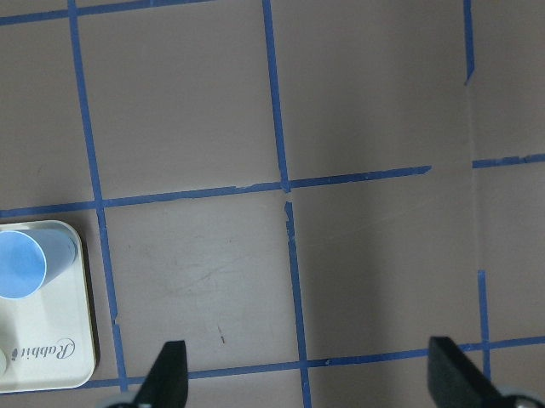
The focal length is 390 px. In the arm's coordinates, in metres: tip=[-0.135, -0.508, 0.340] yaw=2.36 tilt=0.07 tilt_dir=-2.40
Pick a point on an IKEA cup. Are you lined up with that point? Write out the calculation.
IKEA cup: pixel (54, 255)
Where the gripper would land: (286, 238)
Offset right in the picture ≈ -0.266 m
Offset up in the picture ≈ -0.006 m
Picture right, in the arm's axes = (cos(yaw), sin(yaw)) = (cos(2.36), sin(2.36)) = (-0.710, 0.704)
Picture up, in the arm's axes = (-sin(yaw), cos(yaw)) = (-0.704, -0.710)
Move = offset right × picture right + offset up × picture up = -0.266 × (-0.710, 0.704) + (-0.006) × (-0.704, -0.710) = (0.193, -0.183) m
New position = tip + move = (-0.135, -0.508) + (0.193, -0.183) = (0.058, -0.691) m
Distance to move = √(0.193² + (-0.183)²) = 0.266 m
Lined up (within 0.02 m)? 0.266 ≥ 0.02, so no
